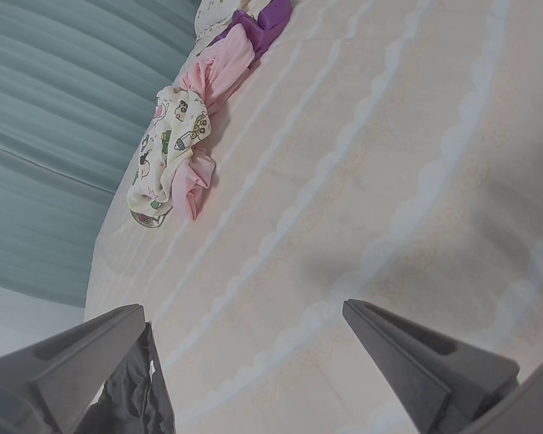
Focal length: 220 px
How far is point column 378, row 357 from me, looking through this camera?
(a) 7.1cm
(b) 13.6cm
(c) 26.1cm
(a) 7.1cm
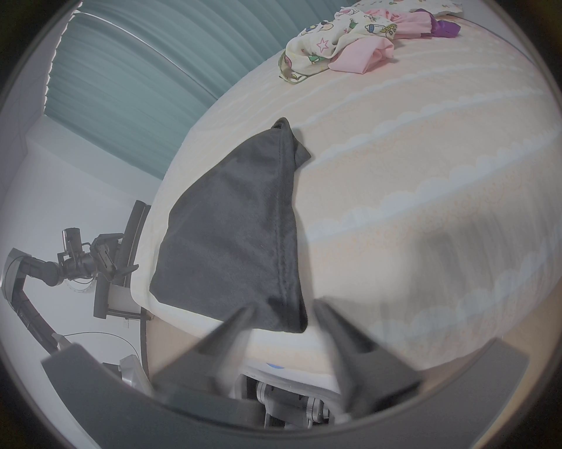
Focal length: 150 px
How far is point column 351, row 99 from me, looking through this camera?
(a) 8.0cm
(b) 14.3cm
(b) 14.3cm
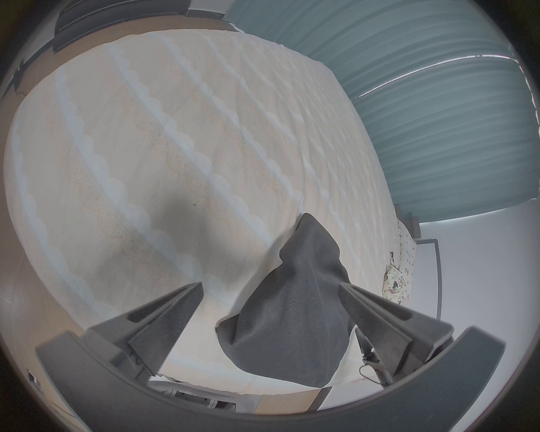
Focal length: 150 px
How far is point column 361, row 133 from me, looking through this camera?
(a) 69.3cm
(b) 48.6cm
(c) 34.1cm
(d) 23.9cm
(a) 69.3cm
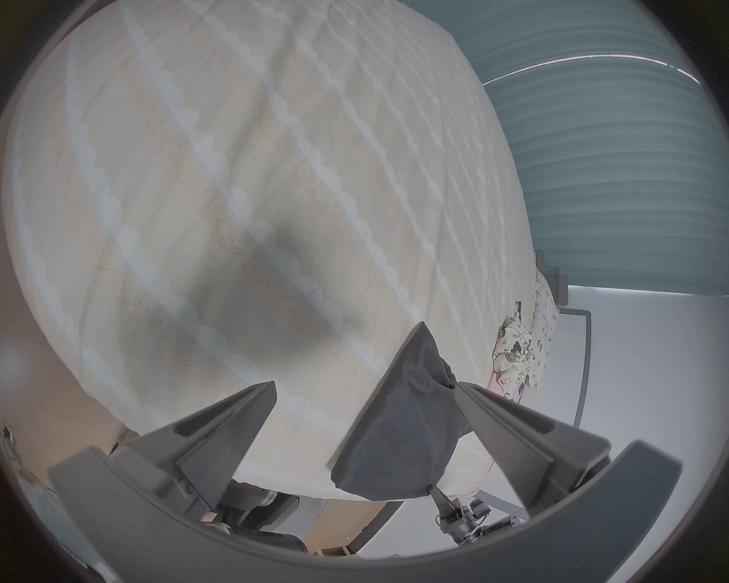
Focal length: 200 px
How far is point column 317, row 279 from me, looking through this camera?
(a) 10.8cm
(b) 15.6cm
(b) 15.6cm
